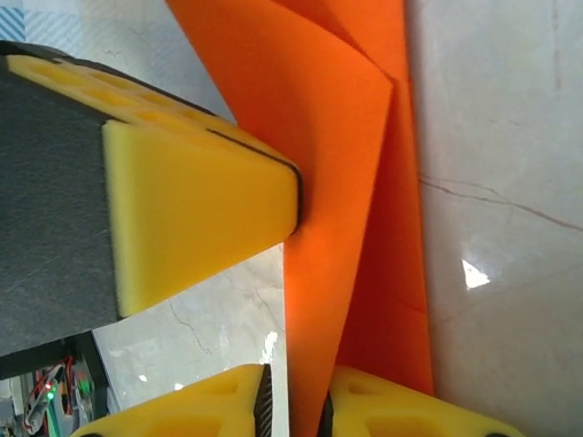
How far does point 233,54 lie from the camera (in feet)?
0.337

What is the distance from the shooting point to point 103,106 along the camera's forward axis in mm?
81

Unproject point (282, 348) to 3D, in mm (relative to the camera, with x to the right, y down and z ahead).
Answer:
(-2, 35, 122)

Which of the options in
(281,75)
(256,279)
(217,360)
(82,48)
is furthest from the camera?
(82,48)

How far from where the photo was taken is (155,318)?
0.216 meters

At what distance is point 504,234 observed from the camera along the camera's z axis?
0.066 m

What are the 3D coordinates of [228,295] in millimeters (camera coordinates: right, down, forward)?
(-20, 25, 146)

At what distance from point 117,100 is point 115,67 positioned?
148mm

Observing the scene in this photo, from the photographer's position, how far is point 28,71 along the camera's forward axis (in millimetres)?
82

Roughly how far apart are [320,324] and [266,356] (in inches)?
1.89

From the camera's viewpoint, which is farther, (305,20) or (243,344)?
(243,344)

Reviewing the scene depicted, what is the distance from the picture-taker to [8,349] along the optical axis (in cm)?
8.8

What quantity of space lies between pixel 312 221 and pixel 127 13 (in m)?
0.155

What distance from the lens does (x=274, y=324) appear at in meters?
0.124

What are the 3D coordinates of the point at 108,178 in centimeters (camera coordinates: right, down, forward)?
(-3.1, -0.7, 7.5)

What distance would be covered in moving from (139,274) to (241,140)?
36 mm

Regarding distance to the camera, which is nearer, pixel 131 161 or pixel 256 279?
pixel 131 161

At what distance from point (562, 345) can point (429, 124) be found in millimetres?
38

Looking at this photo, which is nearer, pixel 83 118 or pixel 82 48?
pixel 83 118

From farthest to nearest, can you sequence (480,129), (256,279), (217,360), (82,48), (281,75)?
1. (82,48)
2. (217,360)
3. (256,279)
4. (281,75)
5. (480,129)

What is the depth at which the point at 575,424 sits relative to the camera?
0.061 m

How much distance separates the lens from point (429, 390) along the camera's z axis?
0.080 m

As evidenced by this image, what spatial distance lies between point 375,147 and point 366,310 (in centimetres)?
3.2
